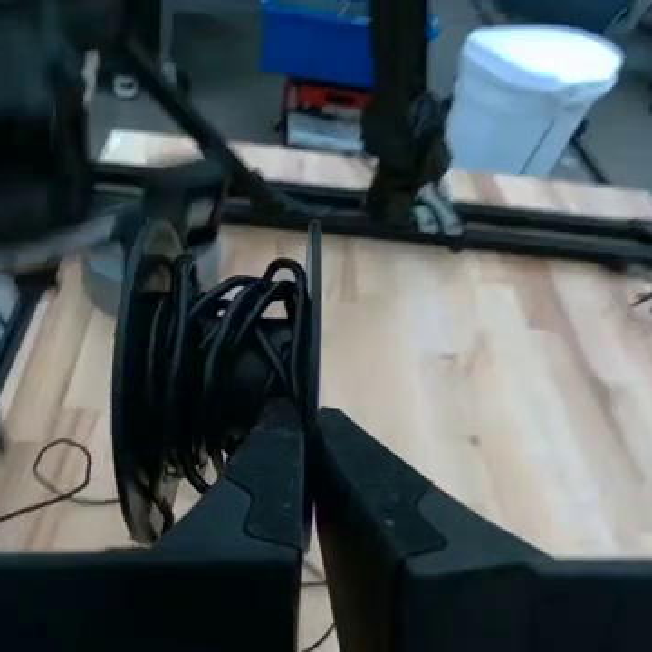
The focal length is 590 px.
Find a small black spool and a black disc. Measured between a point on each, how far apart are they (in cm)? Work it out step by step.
Small black spool: at (210, 359), depth ≈ 11.9 cm
Black disc: at (147, 482), depth ≈ 11.7 cm
Difference in the image plane ≈ 2.8 cm
Depth difference = 11.9 - 11.7 = 0.2 cm
Total distance = √(difference in the image plane² + depth difference²) = √(2.8² + 0.2²) = 2.8 cm
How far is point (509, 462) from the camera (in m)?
0.486
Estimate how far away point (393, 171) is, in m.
0.642
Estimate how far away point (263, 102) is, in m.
2.513
